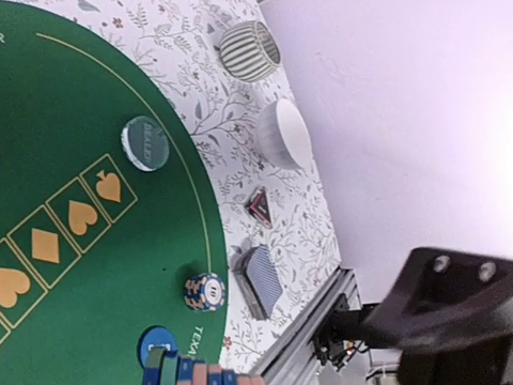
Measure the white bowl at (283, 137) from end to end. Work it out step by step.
True size ≈ 10.6 cm
Edge pixels: (276, 101), (289, 168)
Size in the image = √((289 - 276)² + (168 - 101)²) = 68 px
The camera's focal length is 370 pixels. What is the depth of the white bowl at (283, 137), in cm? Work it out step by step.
Depth = focal length × true size / size in the image = 370 × 10.6 / 68 = 57.7 cm
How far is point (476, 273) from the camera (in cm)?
11.8
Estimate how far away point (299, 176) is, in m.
0.70
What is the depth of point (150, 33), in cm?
43.0
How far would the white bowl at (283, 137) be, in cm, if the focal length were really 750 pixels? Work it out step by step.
Depth = focal length × true size / size in the image = 750 × 10.6 / 68 = 116.9 cm
